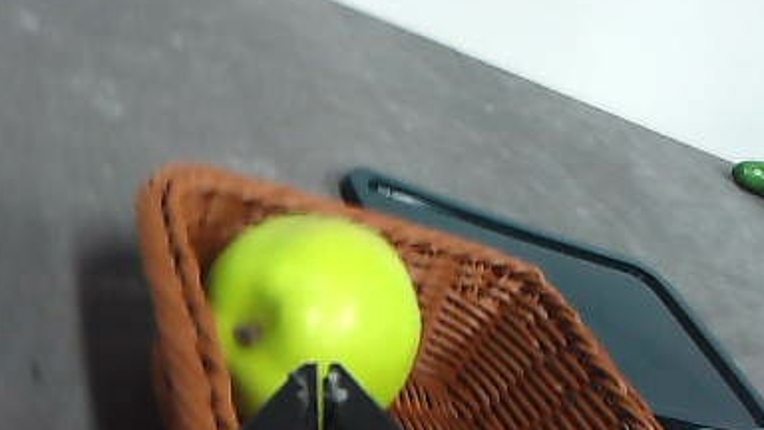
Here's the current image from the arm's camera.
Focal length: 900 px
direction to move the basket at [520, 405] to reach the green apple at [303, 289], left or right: left
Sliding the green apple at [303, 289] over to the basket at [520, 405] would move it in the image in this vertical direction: down.
